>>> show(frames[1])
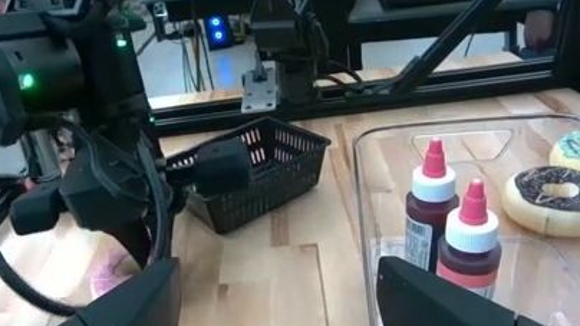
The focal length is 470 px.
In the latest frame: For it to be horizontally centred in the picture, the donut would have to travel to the left.
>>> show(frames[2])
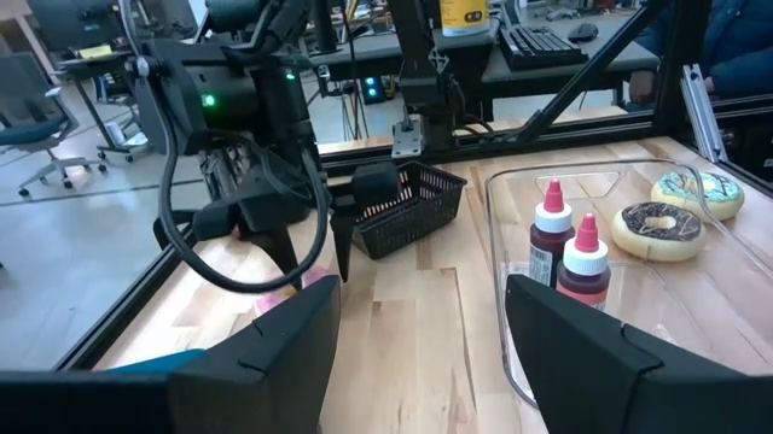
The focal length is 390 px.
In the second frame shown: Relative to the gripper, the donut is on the right.
